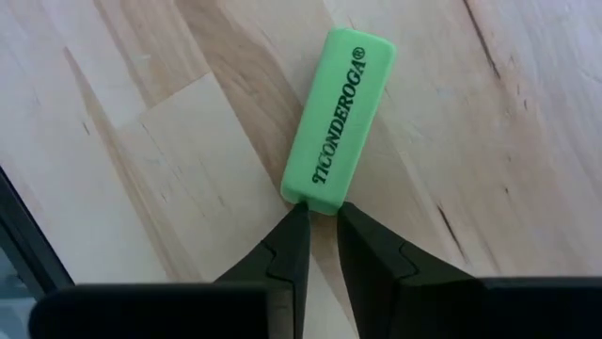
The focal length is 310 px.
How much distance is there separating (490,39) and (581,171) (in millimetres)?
52

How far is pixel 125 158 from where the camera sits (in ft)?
0.38

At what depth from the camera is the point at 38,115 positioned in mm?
119

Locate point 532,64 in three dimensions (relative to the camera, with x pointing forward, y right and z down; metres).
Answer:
(0.094, 0.073, -0.032)

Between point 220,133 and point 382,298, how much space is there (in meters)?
0.07

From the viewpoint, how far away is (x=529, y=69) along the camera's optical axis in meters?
0.10

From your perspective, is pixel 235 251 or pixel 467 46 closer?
pixel 467 46

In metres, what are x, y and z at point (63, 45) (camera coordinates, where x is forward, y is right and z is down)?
(0.113, -0.087, -0.045)

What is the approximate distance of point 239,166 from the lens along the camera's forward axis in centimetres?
11.1

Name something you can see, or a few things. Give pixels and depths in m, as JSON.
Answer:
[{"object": "green eraser", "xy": [340, 119], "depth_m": 0.091}]

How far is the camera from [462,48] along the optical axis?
0.10 metres

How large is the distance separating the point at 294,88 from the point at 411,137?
0.139ft

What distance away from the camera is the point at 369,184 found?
0.11m

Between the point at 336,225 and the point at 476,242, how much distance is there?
0.05 meters

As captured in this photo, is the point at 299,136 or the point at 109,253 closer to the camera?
the point at 299,136

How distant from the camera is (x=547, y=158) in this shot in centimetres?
9.8

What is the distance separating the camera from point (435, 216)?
105mm
